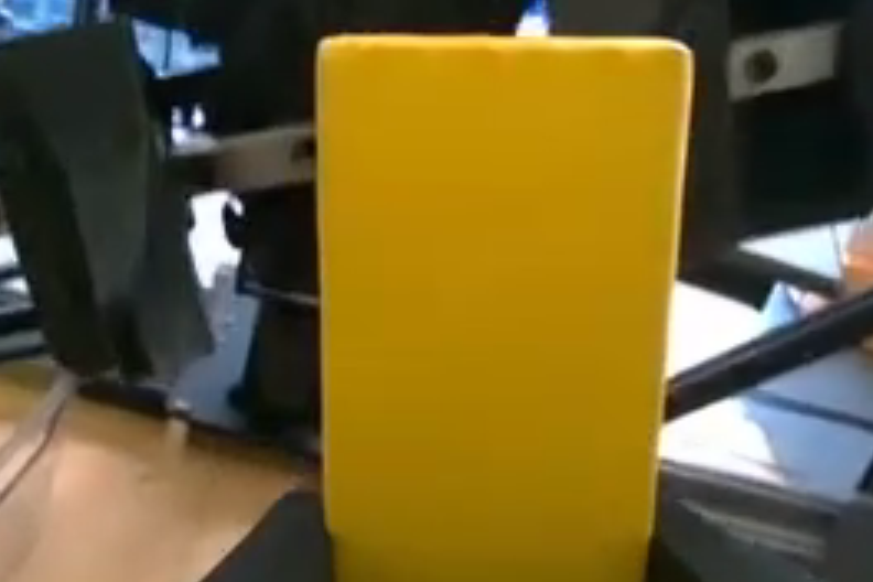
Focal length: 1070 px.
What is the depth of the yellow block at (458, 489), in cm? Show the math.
Physical span ≈ 2.8 cm
Edges: (324, 487), (651, 493)
Span in the image = √((651 − 324)² + (493 − 487)²) = 327 px
Distance = focal length × physical span / span in the image = 1070 × 2.8 / 327 = 9.2 cm
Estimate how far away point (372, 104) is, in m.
0.09
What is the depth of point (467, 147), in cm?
8.6
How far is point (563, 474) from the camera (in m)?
0.09
